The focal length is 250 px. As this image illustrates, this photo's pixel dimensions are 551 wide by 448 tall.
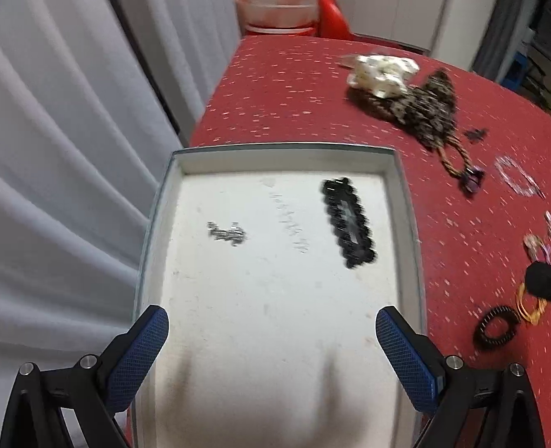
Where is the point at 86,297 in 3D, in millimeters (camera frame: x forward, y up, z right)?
(311, -114, -301)

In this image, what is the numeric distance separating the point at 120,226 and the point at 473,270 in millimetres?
473

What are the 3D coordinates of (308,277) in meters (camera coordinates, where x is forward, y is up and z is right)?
(0.190, -0.041, 0.025)

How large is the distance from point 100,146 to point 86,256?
0.160 m

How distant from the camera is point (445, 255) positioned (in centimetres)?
19.2

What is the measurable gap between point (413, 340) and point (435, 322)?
0.428ft

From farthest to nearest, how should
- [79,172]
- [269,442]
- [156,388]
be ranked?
[79,172], [156,388], [269,442]

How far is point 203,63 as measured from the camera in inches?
22.13

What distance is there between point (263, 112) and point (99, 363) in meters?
0.281

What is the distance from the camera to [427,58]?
340 mm

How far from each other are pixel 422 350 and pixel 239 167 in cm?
20.6

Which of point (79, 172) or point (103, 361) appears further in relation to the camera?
point (79, 172)

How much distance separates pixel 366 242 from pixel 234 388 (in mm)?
153

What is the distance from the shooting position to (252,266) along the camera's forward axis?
0.196m

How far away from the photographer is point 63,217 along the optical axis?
9.95 inches

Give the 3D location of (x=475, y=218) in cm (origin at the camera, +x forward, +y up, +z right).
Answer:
(20.4, 0.8, 20.8)

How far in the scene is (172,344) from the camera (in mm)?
174

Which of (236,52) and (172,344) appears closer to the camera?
(172,344)

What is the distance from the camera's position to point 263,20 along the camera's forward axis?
2.634 ft

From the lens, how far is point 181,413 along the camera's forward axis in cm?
14.9

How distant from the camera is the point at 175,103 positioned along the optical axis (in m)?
0.547

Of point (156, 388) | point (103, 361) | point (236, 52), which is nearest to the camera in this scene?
point (103, 361)

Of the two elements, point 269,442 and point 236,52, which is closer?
point 269,442
